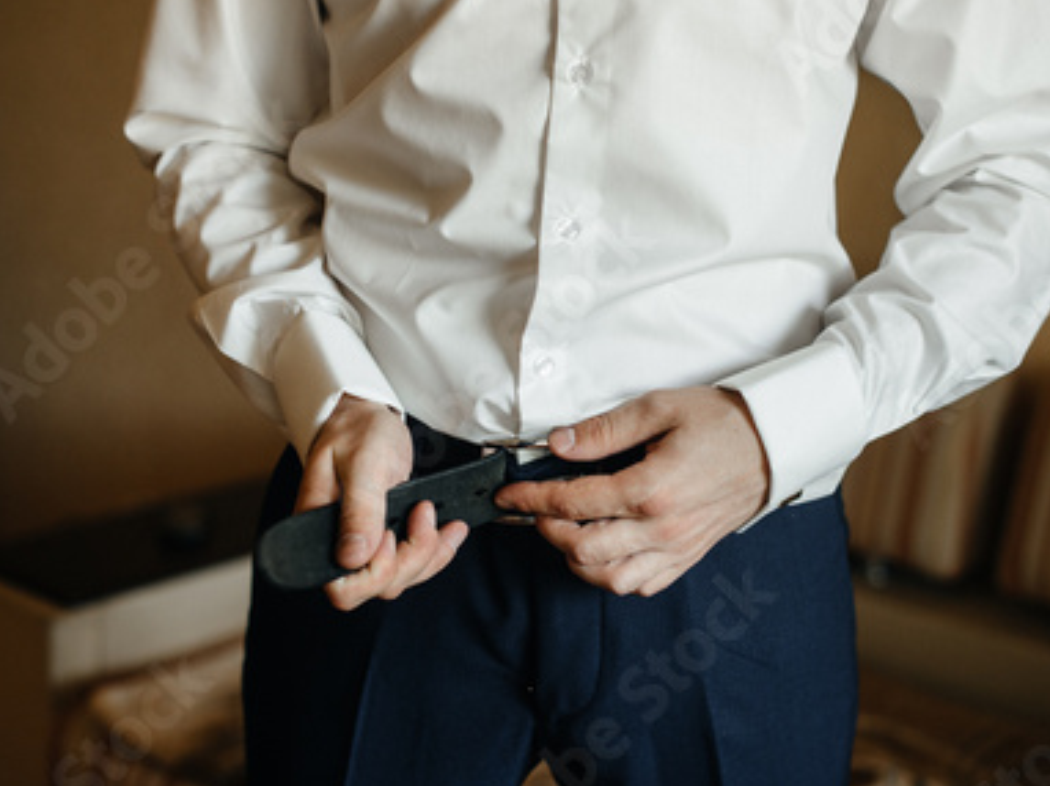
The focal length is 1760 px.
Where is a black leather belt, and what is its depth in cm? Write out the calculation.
Position in the image: (443, 487)
Opposite edges: (257, 559), (641, 446)
Size in pixels = √((641 - 257)² + (559 - 446)²) = 400 px
Physical size ≈ 23.0 cm
Distance = focal length · physical size / size in pixels = 1760 · 23.0 / 400 = 101.2 cm
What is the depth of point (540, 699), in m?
1.058
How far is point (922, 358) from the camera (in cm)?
106.6
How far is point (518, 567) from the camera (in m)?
1.056
